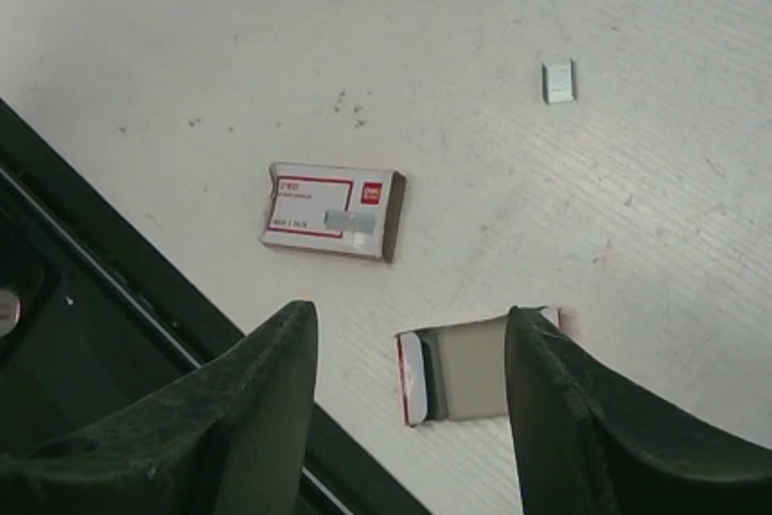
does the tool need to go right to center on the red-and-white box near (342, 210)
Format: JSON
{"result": false}
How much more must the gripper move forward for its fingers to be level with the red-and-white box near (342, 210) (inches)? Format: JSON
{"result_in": 5.1}
